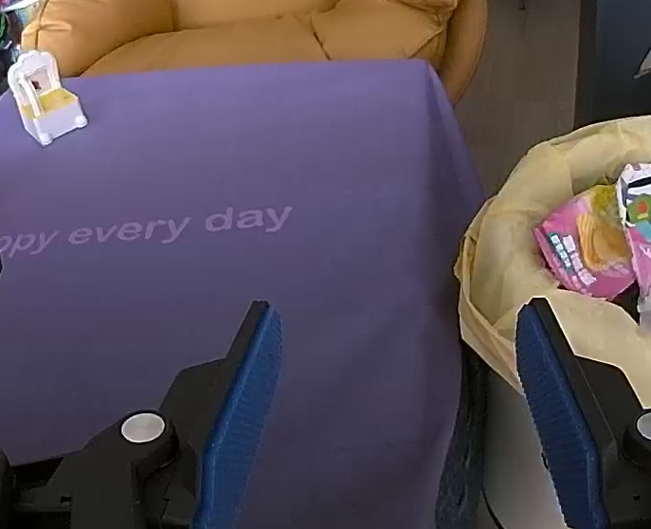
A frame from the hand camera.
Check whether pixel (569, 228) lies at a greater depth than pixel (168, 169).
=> no
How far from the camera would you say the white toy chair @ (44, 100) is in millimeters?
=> 551
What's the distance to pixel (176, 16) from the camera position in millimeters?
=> 1080
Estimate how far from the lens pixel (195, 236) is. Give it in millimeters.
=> 398
